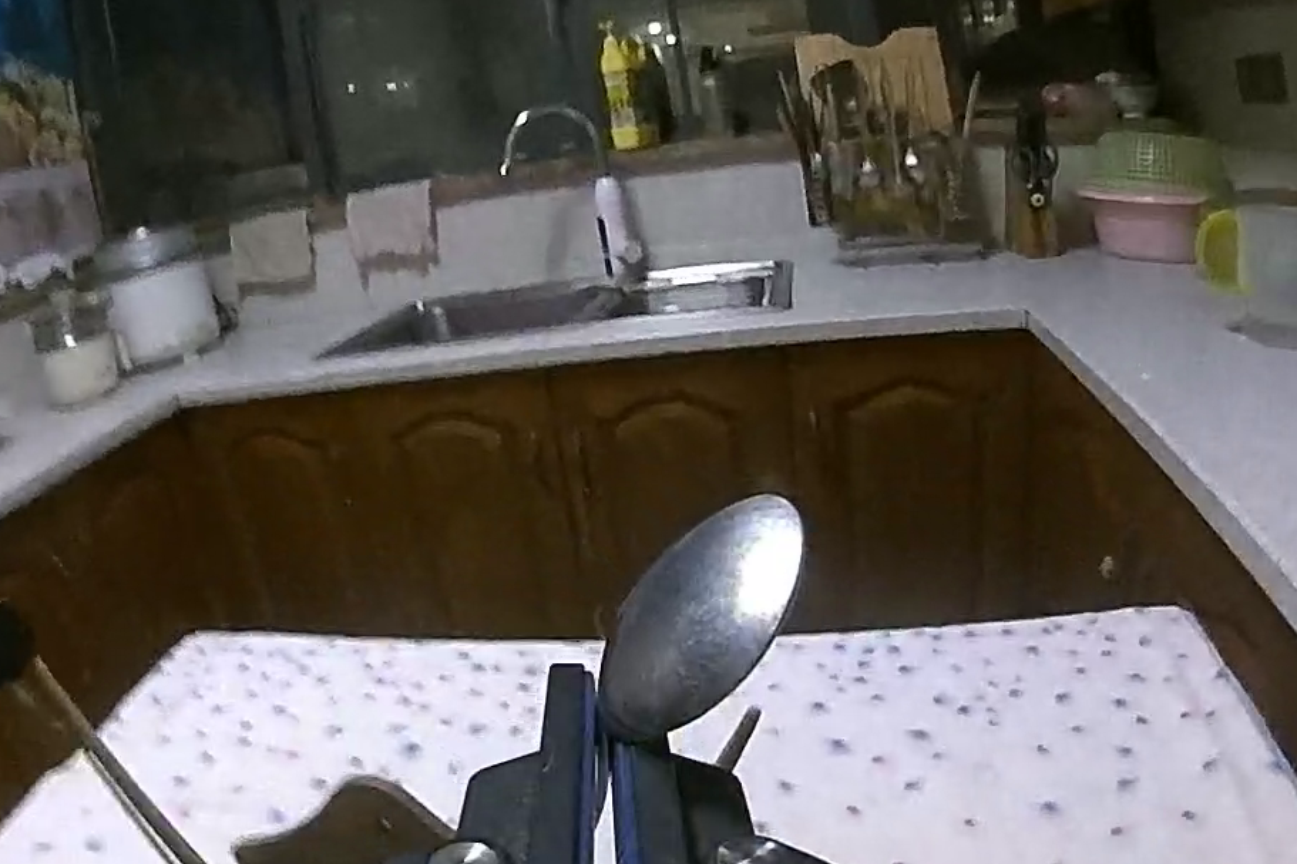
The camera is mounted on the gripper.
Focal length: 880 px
<question>Figure out the length of the spoon at x=701, y=618. No need to be exact. Use a full sentence.</question>
<answer>The true length of the spoon at x=701, y=618, not its pixel size, is 0.04 m.</answer>
<question>Who's farther from the camera here, the spoon at x=701, y=618 or the sink tap at x=622, y=258? Use a full sentence.</question>
<answer>Of the spoon at x=701, y=618 and the sink tap at x=622, y=258, the more remote from the camera is the sink tap.</answer>
<question>Compute the norm of the vector from the sink tap at x=622, y=258 to the spoon at x=701, y=618. No need to be exact. Use a full sentence.</question>
<answer>From the sink tap at x=622, y=258 to the spoon at x=701, y=618 it is 1.59 m.</answer>
